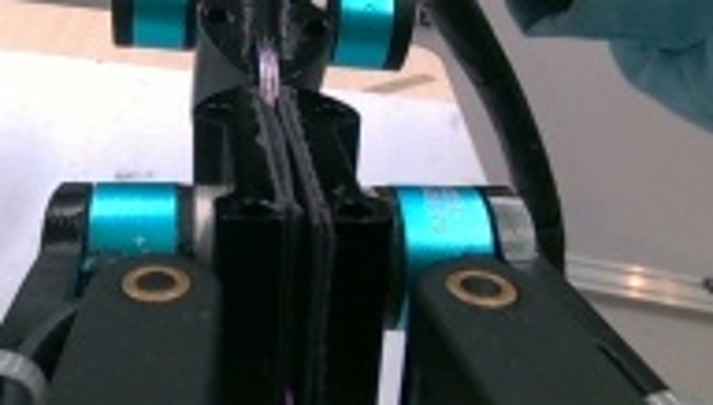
As for point 376,295 and point 150,143, the farther away is point 150,143.
Judging by eye, point 113,317 is 0.065 metres from the camera.
Point 380,50 is at a depth of 0.144 metres.
